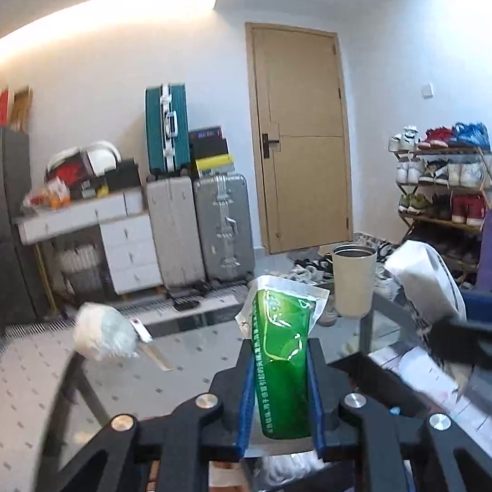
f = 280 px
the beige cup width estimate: 7.9 centimetres
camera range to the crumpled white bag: 39.5 centimetres
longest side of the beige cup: 14.5 centimetres
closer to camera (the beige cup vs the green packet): The green packet
